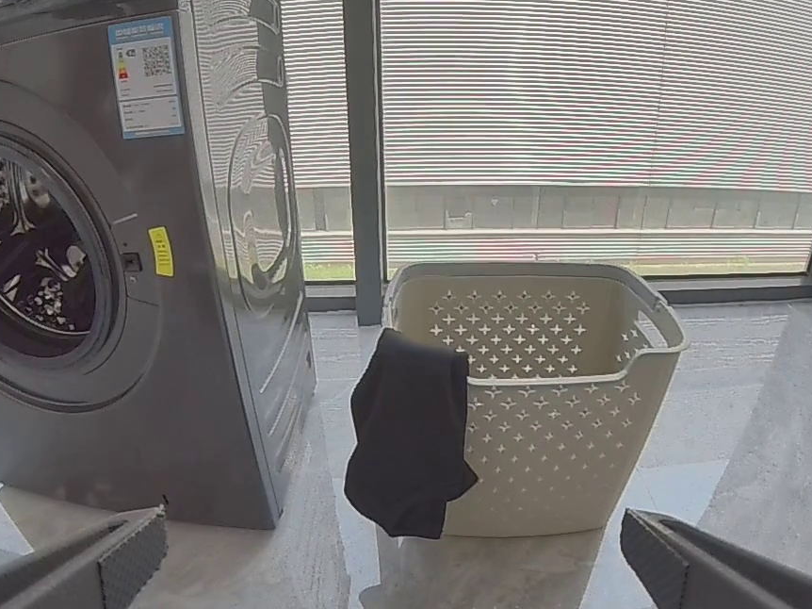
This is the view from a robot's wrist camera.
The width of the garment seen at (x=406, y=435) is 13.1 centimetres.
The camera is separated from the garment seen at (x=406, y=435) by 53.9 centimetres.
